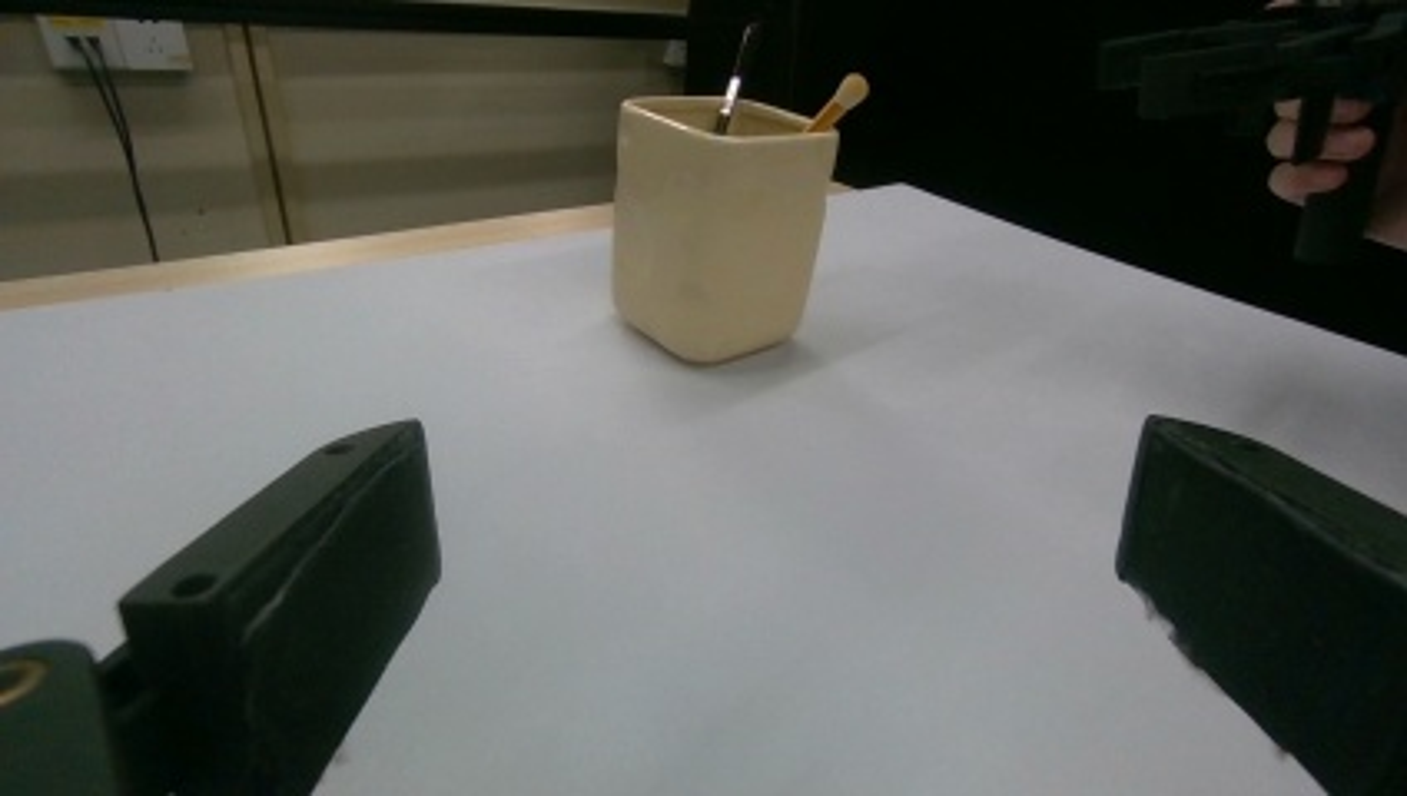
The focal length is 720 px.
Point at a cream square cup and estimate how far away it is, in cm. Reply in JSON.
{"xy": [721, 194], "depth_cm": 30.1}
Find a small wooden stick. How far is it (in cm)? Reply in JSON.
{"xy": [851, 91], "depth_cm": 32.4}
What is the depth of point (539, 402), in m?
0.312
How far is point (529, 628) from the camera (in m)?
0.211
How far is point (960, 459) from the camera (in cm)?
31.3
